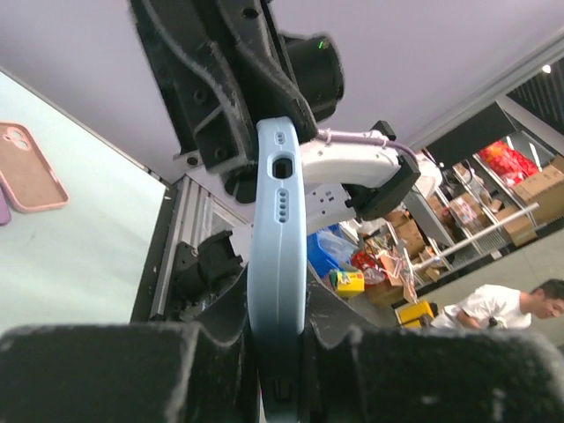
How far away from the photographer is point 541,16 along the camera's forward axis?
2.233 feet

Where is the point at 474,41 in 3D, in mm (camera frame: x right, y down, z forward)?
(385, -350, 694)

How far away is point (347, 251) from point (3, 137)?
3.111 ft

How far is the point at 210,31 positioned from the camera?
146mm

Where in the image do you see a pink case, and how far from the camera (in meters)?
(31, 167), 0.507 meters

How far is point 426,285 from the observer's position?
13.897ft

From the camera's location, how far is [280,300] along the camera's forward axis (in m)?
0.071

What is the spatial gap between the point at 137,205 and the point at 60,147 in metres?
0.158

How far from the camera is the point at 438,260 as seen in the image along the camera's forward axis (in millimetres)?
4076

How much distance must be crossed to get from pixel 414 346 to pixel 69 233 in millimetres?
576

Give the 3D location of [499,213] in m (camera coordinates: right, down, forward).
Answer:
(2.453, -0.003, 3.913)

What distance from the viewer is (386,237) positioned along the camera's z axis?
13.478 ft

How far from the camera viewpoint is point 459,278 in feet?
13.551

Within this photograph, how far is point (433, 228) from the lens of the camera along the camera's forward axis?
1.064 meters

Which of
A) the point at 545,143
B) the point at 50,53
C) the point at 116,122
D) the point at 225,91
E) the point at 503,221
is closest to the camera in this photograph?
the point at 225,91

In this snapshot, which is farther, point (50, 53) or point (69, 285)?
point (50, 53)

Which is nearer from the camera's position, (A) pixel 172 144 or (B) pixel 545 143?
(A) pixel 172 144

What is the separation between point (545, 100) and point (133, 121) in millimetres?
4791
